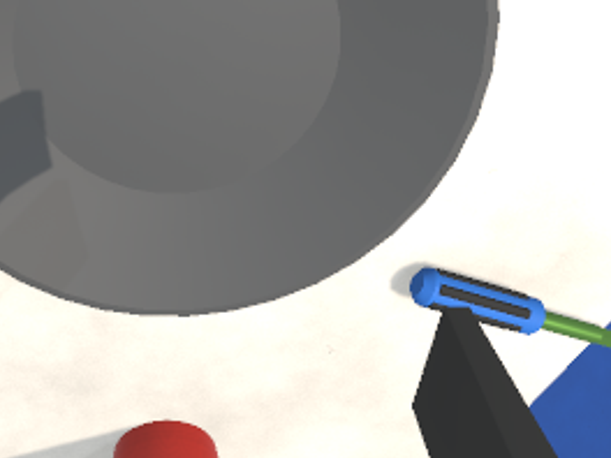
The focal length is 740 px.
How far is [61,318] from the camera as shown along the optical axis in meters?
0.28

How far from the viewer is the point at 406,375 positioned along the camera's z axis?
0.33 m

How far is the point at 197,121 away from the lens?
234 millimetres

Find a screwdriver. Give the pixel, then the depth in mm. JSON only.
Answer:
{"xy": [501, 306], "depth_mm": 294}

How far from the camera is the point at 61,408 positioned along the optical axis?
0.31 m

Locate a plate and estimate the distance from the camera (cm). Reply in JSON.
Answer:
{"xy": [177, 38], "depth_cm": 21.6}

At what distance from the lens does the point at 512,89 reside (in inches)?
10.03

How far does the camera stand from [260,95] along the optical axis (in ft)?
0.77

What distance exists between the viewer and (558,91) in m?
0.26
